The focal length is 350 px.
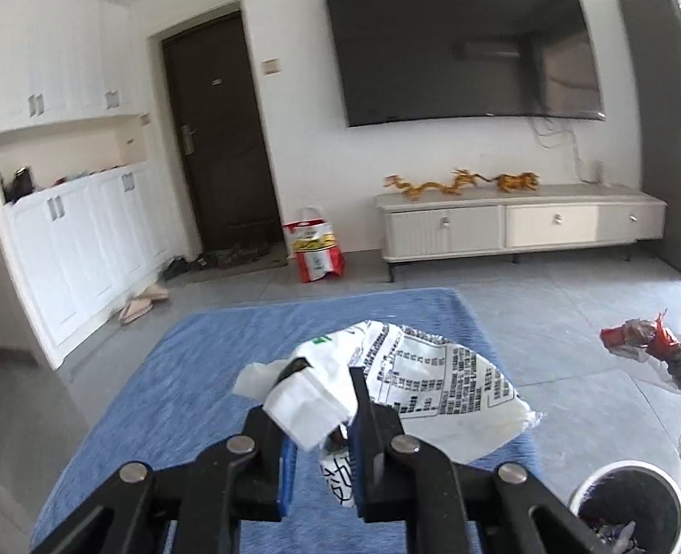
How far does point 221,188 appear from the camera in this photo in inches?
105.28

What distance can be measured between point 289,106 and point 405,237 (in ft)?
3.187

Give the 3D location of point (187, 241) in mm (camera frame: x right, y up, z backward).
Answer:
(-1249, 292, -2690)

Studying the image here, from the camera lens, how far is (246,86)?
2.311 metres

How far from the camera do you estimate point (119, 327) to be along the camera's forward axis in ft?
5.966

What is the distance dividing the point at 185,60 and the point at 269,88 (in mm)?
1206

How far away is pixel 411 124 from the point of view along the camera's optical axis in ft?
5.674

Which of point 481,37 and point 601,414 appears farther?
point 481,37

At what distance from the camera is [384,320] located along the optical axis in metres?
0.594

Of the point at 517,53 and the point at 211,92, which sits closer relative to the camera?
the point at 517,53

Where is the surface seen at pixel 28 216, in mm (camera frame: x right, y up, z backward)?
(-1645, 337, -1299)

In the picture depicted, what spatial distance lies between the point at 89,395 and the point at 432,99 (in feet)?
7.298

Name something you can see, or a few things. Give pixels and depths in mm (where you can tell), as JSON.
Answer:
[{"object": "wall-mounted screen", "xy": [460, 53], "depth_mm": 1500}, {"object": "dark door", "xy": [220, 133], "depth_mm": 2498}, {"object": "low white TV cabinet", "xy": [518, 225], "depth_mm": 1609}, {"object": "white bin", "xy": [634, 513]}, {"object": "white tissue", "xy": [306, 403], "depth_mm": 83}, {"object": "wrapper", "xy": [673, 357]}]

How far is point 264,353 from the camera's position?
55.7cm

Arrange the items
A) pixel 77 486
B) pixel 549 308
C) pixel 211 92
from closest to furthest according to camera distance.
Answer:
1. pixel 77 486
2. pixel 549 308
3. pixel 211 92

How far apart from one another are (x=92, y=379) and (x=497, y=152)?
2424 mm

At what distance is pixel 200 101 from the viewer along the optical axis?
2408 millimetres

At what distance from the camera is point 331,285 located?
1894 mm
